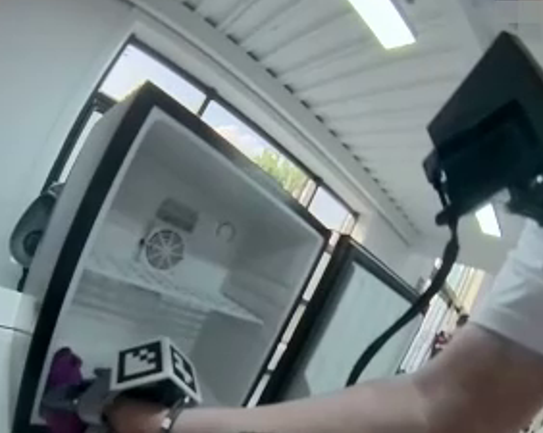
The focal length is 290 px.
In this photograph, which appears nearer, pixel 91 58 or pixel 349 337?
pixel 349 337

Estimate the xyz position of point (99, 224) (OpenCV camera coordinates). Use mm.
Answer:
(-176, 1, 274)

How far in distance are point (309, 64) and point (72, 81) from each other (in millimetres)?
1865

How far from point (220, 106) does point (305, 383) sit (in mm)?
2974

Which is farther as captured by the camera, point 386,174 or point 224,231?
point 386,174

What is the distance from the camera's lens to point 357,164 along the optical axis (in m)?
3.582

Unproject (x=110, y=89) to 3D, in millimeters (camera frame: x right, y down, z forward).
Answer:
(-1354, -1173, 2353)

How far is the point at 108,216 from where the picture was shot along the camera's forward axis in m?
0.458

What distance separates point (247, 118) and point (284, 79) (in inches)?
23.75

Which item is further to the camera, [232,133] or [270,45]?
[232,133]

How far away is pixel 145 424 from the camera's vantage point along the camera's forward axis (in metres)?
0.207

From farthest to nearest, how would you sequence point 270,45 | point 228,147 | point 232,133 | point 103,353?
point 232,133 → point 270,45 → point 103,353 → point 228,147

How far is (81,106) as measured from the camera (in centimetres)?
206.5

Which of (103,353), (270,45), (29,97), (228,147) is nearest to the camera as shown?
(228,147)

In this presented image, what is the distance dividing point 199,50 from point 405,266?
4.035 m

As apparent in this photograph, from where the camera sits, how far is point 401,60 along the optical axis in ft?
6.348

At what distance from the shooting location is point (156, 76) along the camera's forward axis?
2.567 meters

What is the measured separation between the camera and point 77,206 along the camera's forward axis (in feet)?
0.865

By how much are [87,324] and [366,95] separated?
2.603m

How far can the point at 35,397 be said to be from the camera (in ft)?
0.749

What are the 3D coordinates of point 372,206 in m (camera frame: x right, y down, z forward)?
(1.398, -0.165, 4.037)

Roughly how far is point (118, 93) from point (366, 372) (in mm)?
2797

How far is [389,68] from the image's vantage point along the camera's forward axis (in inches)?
80.94
